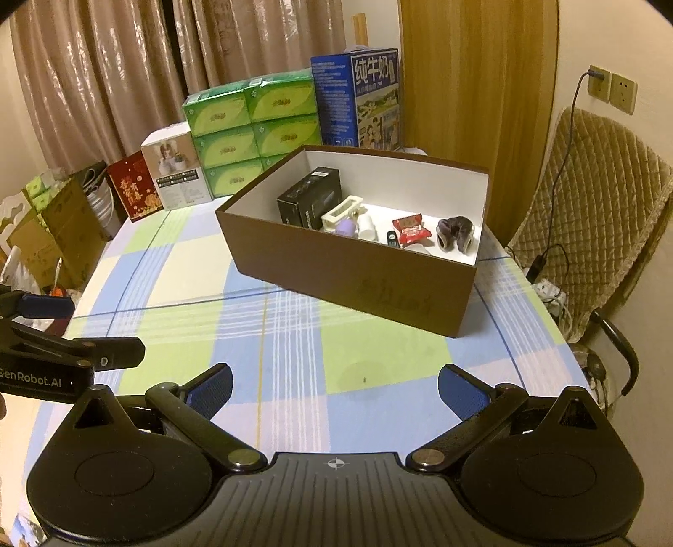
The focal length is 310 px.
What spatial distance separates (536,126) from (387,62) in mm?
527

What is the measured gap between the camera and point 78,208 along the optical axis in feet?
3.396

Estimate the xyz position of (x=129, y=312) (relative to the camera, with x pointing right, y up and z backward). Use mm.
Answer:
(-348, -37, -449)

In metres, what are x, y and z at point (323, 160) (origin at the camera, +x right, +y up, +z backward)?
(-0.024, 0.240, -0.546)

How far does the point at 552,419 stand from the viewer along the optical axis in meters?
0.061

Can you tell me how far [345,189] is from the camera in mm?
571

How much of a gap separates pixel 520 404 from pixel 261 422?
11.42 inches

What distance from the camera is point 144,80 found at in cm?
106.2

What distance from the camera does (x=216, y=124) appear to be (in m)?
0.537

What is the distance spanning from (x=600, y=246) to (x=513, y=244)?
376 mm

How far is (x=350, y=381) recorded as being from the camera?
0.338 metres

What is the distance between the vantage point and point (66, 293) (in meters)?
0.904

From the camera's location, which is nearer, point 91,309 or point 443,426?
point 443,426

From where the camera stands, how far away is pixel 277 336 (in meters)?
0.394

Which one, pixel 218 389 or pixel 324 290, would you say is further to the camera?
pixel 324 290

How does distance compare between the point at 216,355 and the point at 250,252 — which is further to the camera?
the point at 250,252

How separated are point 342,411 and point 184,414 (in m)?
0.262

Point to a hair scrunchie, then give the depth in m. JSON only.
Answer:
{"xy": [457, 234], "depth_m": 0.466}
